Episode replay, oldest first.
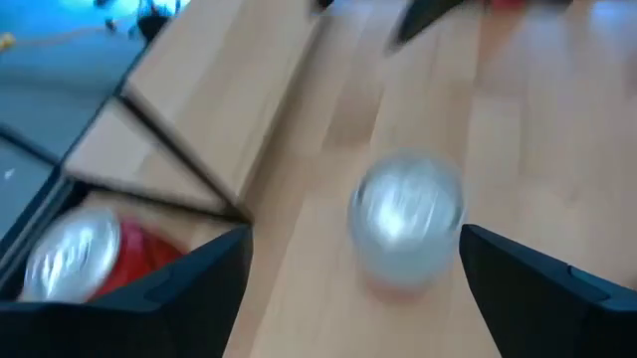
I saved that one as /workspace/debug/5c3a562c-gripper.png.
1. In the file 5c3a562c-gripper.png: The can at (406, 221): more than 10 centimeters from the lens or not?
yes
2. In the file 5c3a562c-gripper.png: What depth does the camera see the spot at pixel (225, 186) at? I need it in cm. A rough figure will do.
It's 27 centimeters away.
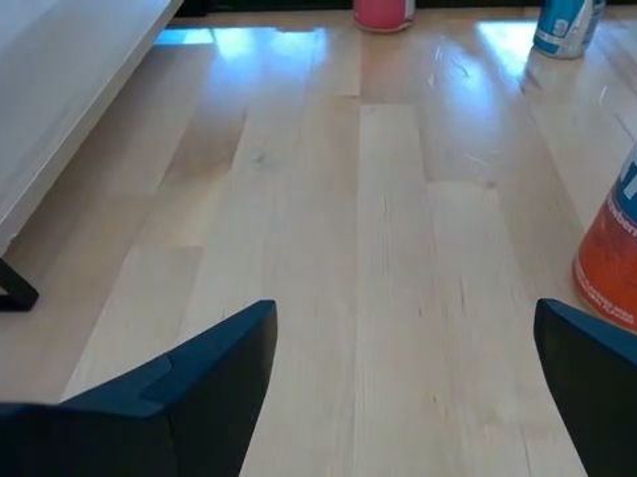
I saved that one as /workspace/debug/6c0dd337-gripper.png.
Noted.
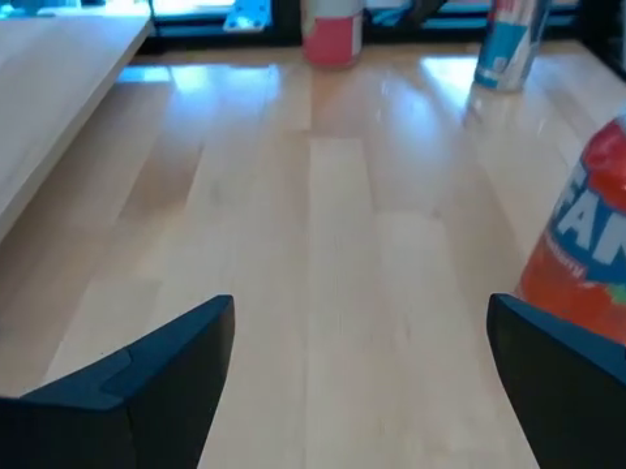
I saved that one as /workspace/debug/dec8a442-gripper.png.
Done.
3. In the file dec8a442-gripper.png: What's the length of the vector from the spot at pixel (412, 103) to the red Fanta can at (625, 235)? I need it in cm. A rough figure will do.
Looks like 29 centimeters.
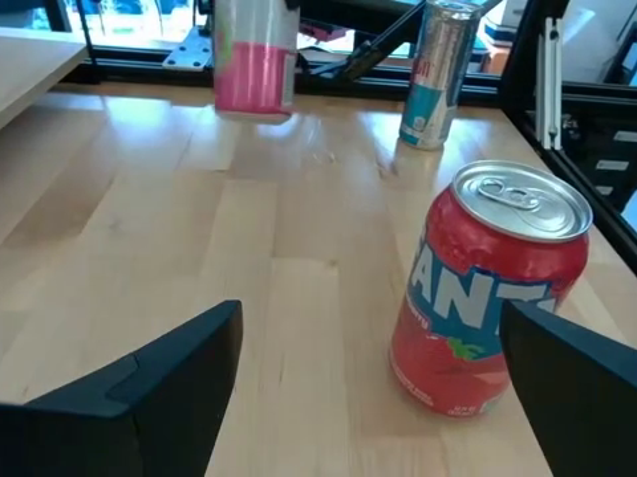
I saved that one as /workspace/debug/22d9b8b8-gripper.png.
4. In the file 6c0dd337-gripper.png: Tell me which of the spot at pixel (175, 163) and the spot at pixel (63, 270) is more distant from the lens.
The spot at pixel (175, 163) sits farther back.
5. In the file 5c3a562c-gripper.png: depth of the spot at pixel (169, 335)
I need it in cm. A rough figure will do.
I'd say 6 centimeters.
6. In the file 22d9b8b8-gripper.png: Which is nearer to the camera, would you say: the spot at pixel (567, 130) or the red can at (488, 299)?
The nearer one is the red can at (488, 299).
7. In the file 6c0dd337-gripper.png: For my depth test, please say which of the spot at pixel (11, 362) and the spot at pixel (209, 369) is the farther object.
The spot at pixel (11, 362) is further.
